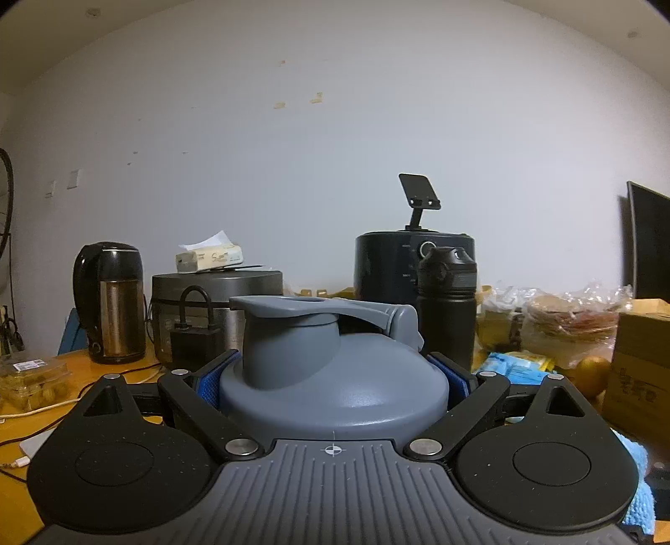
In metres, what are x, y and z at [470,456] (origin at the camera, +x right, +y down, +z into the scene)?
(0.029, 0.037, 0.055)

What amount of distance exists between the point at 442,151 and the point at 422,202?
549 millimetres

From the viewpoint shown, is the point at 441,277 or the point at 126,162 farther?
the point at 126,162

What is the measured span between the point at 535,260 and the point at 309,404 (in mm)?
1187

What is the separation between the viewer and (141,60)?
100.8cm

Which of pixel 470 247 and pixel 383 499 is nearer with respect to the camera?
pixel 383 499

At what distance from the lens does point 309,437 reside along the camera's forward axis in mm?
76

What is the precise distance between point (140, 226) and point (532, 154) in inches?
61.68

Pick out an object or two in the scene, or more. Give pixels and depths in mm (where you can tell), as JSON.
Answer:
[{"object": "cardboard box", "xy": [640, 368]}, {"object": "grey flip-top lid", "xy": [356, 397], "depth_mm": 82}]

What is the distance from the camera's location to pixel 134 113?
3.359 feet

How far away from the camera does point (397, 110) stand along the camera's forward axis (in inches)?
38.69

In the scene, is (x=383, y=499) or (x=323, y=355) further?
(x=323, y=355)

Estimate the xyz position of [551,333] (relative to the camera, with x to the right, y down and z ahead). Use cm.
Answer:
(42.4, 9.8, 49.4)

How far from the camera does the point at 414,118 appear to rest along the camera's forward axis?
0.981 meters

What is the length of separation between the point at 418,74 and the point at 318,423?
1261 millimetres

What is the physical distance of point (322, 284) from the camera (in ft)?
3.377

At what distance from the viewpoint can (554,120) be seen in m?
0.937

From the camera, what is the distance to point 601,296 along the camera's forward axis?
528mm
